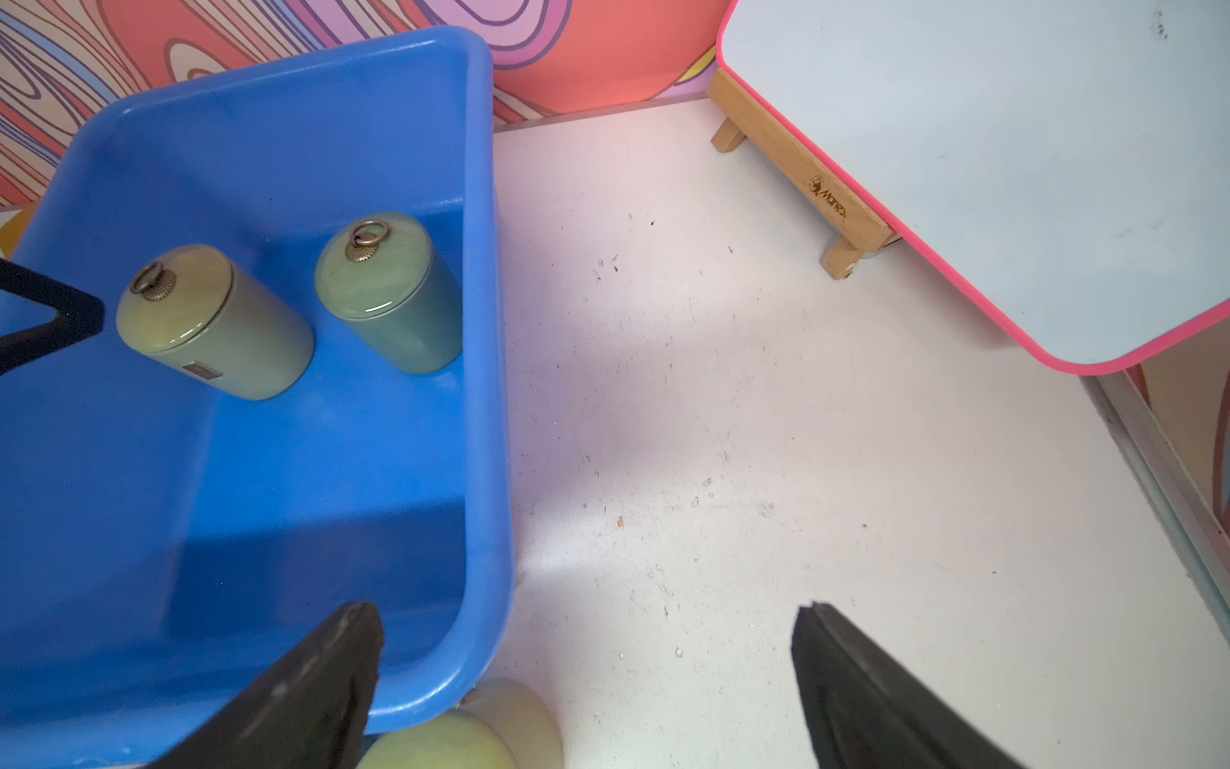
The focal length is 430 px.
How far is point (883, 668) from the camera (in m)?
0.073
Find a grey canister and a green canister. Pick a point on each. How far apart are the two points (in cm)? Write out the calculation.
Grey canister: at (198, 316), depth ≈ 28.1 cm
Green canister: at (386, 284), depth ≈ 27.5 cm
Gap across the image ≈ 12.7 cm
Depth gap = 28.1 - 27.5 = 0.6 cm
Total distance = √(gap across the image² + depth gap²) = √(12.7² + 0.6²) = 12.7 cm
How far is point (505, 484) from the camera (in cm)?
18.4
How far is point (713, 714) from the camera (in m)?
0.240
